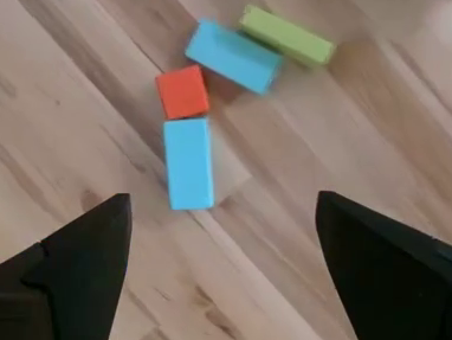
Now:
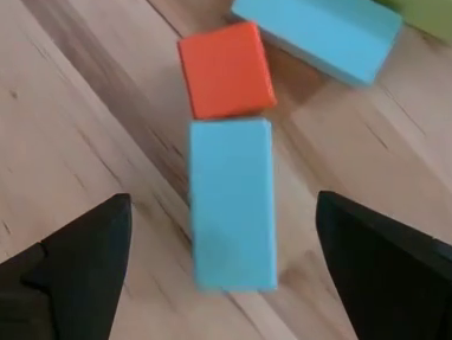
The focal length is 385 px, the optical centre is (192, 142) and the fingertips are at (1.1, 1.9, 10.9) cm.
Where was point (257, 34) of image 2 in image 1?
[198, 73]
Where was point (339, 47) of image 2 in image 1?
[246, 75]
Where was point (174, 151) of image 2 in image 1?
[156, 134]
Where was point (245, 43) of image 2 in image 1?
[192, 77]
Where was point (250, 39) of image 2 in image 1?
[194, 75]
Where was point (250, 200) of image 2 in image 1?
[196, 161]
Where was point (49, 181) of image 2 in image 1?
[83, 156]
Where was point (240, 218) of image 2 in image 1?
[191, 171]
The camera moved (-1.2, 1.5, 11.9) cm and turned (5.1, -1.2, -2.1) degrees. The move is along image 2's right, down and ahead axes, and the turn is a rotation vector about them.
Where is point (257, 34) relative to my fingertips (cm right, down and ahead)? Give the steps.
Match in image 1: (198, 73)
Lens distortion: small
With the camera's turn undone = (198, 73) rotated by (-5.1, 1.2, 2.1) degrees = (208, 108)
Disparity in y = 108 - 34 = 74 px
Pixels from centre = 108 - 142 = -34 px
Depth = (focal length * move down - pixels from centre * move ahead) / disparity = (385 * 1.5 - (-34) * 11.9) / 74 = (577.5 - (-404.6)) / 74 = 982.1 / 74 = 13.3 cm
Right of the camera = (x - centre x) * depth / focal length = (257 - 192) * 13.3 / 385 = 2.2 cm
Down from the camera = (y - centre y) * depth / focal length = (34 - 142) * 13.3 / 385 = -3.7 cm
From the fingertips = (right, down, depth) - fingertips = (2.2, -3.7, 13.3) - (1.1, 1.9, 10.9) = (1.1, -5.6, 2.4) cm
Between the fingers? no
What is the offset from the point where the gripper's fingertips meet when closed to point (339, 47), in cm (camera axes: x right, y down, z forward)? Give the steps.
Match in image 1: (246, 75)
Lens distortion: small
With the camera's turn undone = (246, 75) rotated by (-5.1, 1.2, 2.1) degrees = (255, 112)
Disparity in x = 255 - 339 = -84 px
Pixels from centre = 255 - 192 = 63 px
Depth = (focal length * move right - pixels from centre * move ahead) / disparity = (385 * (-1.2) - 63 * 11.9) / (-84) = (-462 - 749.7) / (-84) = -1211.7 / (-84) = 14.4 cm
Right of the camera = (x - centre x) * depth / focal length = (339 - 192) * 14.4 / 385 = 5.5 cm
Down from the camera = (y - centre y) * depth / focal length = (47 - 142) * 14.4 / 385 = -3.6 cm
From the fingertips = (right, down, depth) - fingertips = (5.5, -3.6, 14.4) - (1.1, 1.9, 10.9) = (4.4, -5.5, 3.5) cm
Between the fingers? no
